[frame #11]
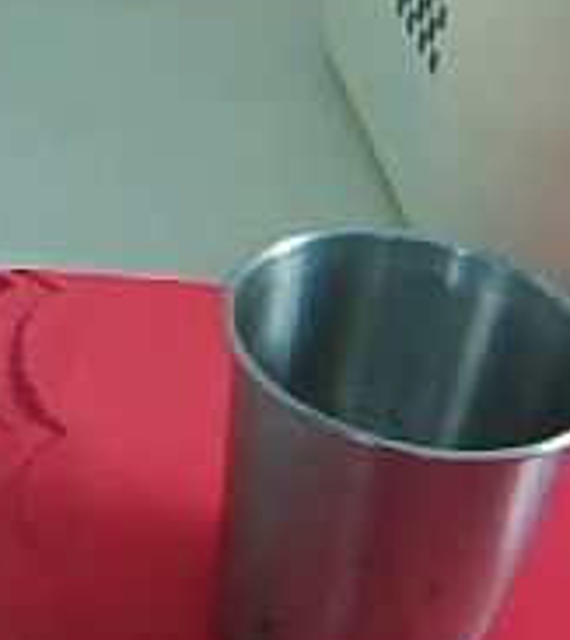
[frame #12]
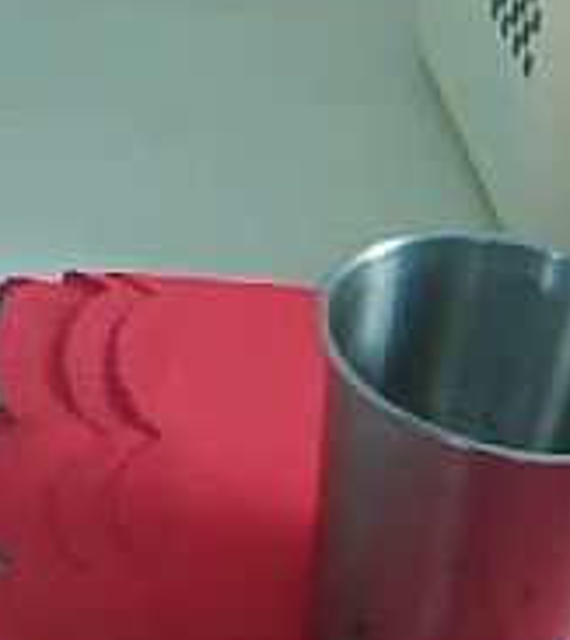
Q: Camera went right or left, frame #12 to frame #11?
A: right
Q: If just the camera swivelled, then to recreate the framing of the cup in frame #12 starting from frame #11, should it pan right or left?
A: left
